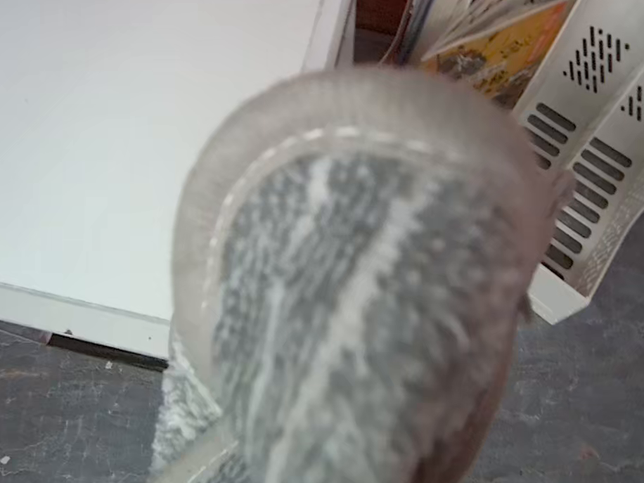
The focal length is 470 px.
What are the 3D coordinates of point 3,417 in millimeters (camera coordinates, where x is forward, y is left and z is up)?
(533, 324, -162)

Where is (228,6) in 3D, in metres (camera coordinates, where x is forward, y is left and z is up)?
(0.259, 0.053, 0.126)

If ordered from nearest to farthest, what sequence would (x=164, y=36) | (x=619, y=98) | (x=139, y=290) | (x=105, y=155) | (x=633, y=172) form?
(x=139, y=290) < (x=105, y=155) < (x=164, y=36) < (x=619, y=98) < (x=633, y=172)

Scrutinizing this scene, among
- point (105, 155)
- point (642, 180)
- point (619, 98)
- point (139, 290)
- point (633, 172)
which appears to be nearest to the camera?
point (139, 290)

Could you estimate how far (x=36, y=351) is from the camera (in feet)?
1.814

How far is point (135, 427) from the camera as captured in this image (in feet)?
1.719

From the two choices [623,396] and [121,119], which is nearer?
[121,119]

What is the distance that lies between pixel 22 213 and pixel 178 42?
10.9 cm

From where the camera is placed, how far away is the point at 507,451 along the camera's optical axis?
50.2 centimetres

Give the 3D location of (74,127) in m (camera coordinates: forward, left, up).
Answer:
(0.236, 0.122, 0.054)

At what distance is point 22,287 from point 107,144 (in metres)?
0.068

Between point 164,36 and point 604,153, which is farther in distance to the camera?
point 604,153

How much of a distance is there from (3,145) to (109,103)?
0.168 ft

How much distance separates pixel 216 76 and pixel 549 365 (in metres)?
0.462

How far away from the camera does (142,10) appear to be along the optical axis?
0.853ft

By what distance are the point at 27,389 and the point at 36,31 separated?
40.6cm

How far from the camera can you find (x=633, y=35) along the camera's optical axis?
479 millimetres

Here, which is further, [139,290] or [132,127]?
[132,127]

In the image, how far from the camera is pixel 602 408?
0.510m

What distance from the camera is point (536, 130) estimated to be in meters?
0.610

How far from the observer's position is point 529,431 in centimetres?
50.6

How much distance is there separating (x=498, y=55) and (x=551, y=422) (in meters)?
0.355

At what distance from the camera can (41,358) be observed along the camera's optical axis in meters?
0.550
